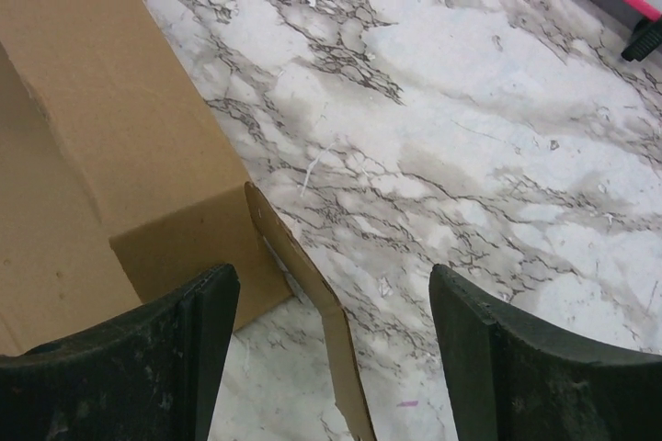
Operator: What lateral offset separates the plain brown cardboard box at (109, 201) from the gripper's fingertips?
Robot: 7.0 cm left
